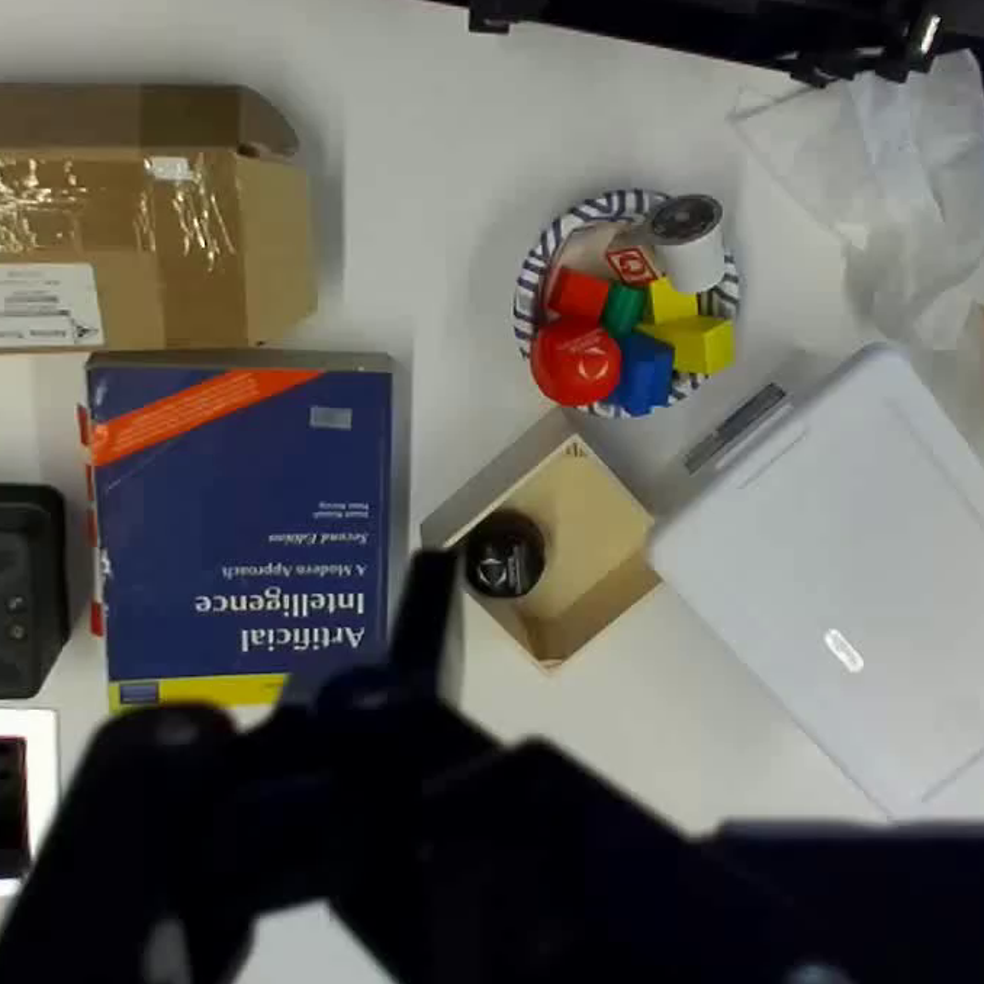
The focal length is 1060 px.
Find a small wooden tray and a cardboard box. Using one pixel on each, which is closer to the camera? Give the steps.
Small wooden tray: at (598, 530), depth ~ 78.2 cm
Cardboard box: at (32, 232), depth ~ 59.5 cm
Compare the depths: 59.5 < 78.2
Answer: cardboard box
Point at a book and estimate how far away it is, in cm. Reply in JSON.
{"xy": [241, 524], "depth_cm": 69.5}
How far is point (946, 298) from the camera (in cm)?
72.9
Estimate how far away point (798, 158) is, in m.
0.713
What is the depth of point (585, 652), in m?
0.754
